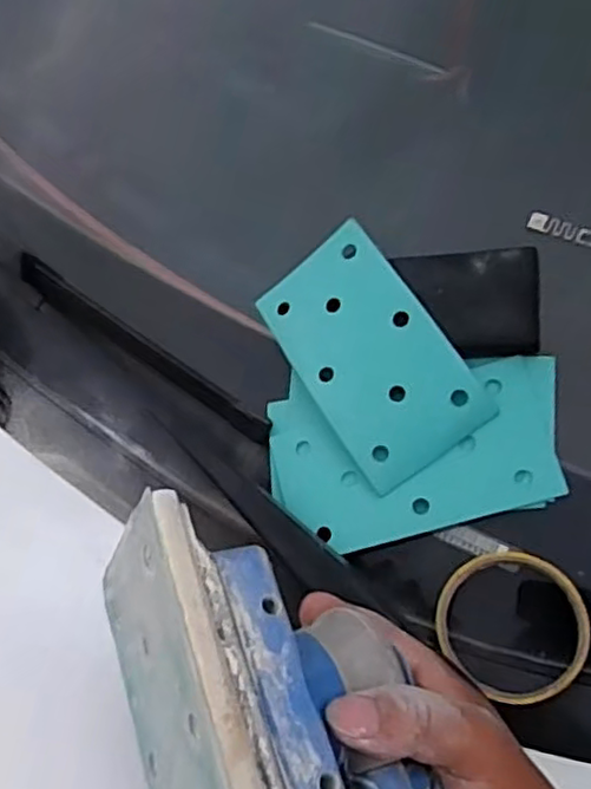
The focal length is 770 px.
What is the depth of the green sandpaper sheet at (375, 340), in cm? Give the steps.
Opposite edges: (299, 264), (443, 455)
Physical size: about 17.3 cm
Size in pixels = sqrt((443 - 299)^2 + (455 - 264)^2) = 239 px
Depth = focal length * physical size / size in pixels = 770 * 17.3 / 239 = 55.7 cm
